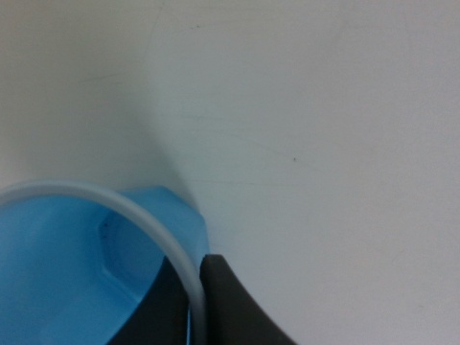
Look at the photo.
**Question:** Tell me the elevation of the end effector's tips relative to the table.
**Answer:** 6.4 cm

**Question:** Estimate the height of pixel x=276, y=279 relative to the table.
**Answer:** 0.0 cm

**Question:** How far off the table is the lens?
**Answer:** 17.8 cm

